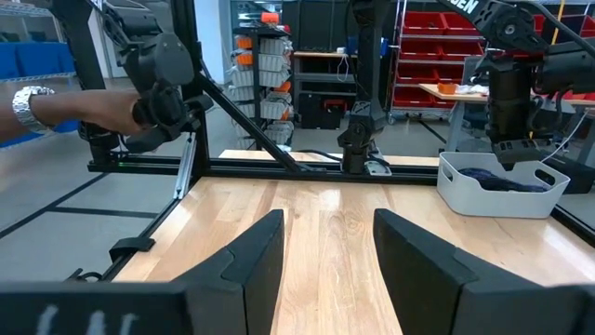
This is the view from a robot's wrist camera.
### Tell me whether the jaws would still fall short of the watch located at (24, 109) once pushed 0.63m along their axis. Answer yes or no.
No.

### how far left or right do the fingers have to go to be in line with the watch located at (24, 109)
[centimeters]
35.0cm to the left.

